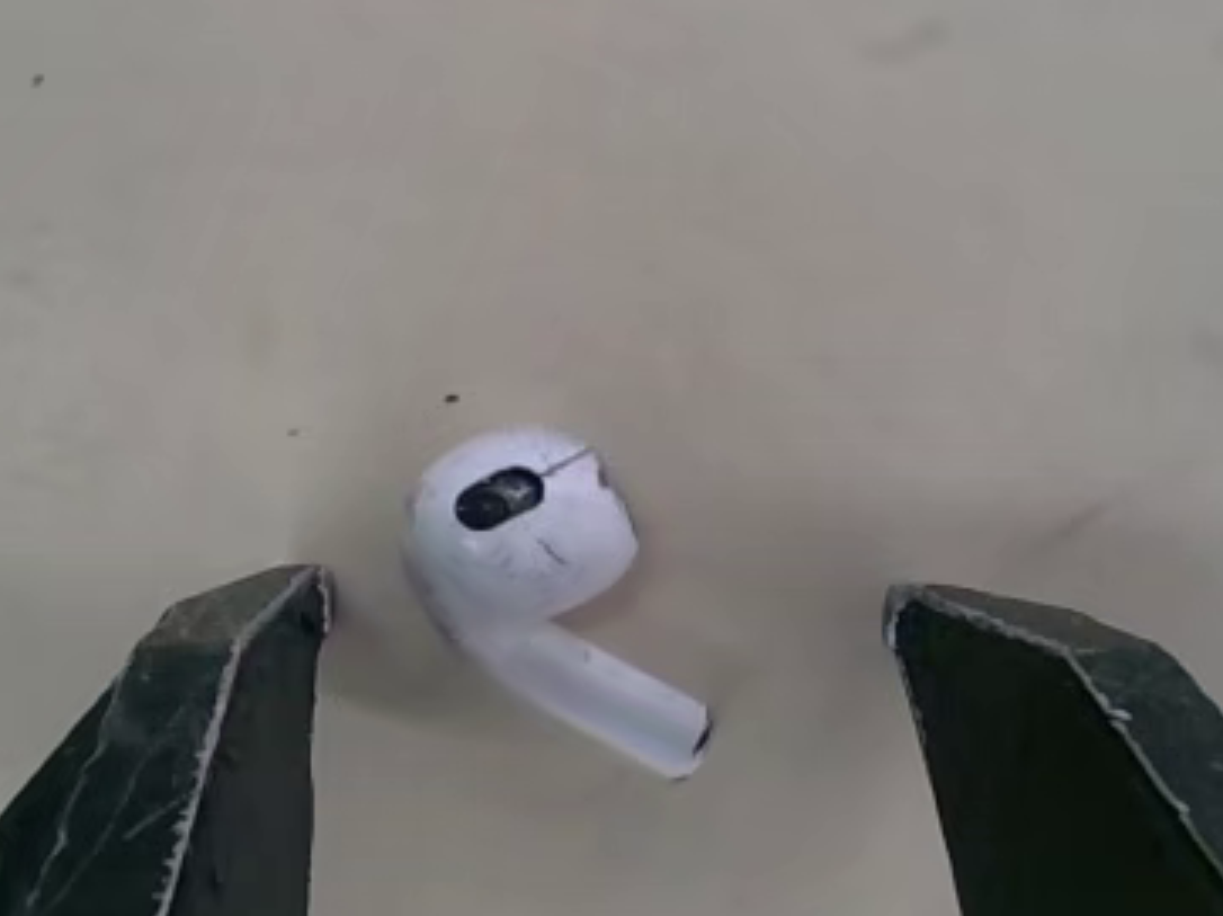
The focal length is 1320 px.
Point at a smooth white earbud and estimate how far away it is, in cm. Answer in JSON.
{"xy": [518, 525], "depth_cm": 10.6}
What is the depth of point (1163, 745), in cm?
7.3
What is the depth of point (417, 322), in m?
0.108
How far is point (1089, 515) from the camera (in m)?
0.108
